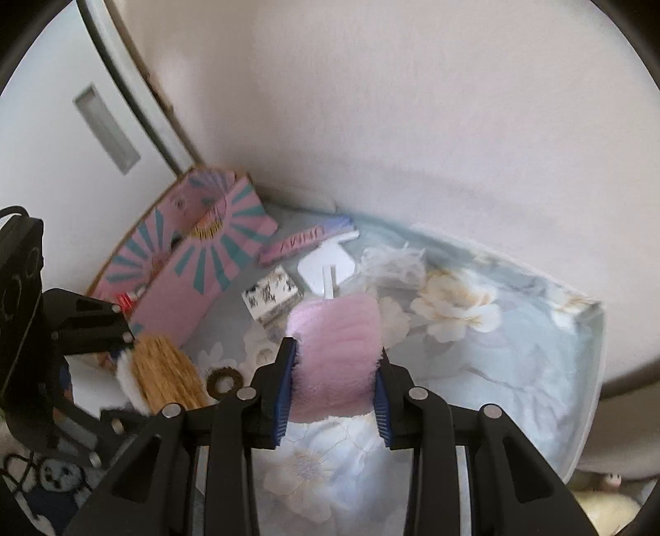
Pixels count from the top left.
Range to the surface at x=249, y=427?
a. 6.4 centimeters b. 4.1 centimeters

a.

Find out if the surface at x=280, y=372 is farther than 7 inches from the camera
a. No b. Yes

a.

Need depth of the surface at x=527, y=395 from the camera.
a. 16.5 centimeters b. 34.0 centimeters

a.

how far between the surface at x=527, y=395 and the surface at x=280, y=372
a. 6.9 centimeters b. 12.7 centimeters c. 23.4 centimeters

c.

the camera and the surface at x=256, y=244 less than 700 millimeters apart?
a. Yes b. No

a.

